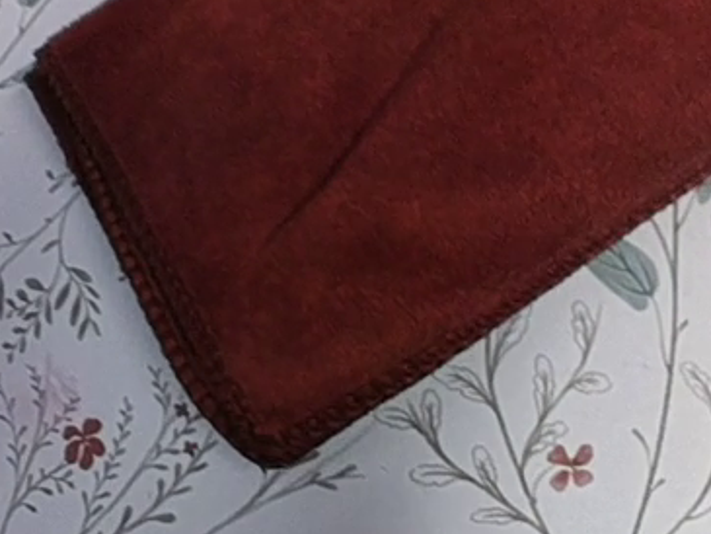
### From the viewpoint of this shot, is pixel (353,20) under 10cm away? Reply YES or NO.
NO

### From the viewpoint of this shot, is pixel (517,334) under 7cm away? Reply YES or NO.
NO

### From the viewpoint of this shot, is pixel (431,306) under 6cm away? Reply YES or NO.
NO

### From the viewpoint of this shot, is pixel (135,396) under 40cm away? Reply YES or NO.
YES

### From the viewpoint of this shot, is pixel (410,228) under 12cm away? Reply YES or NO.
NO

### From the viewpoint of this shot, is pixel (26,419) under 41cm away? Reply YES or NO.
YES

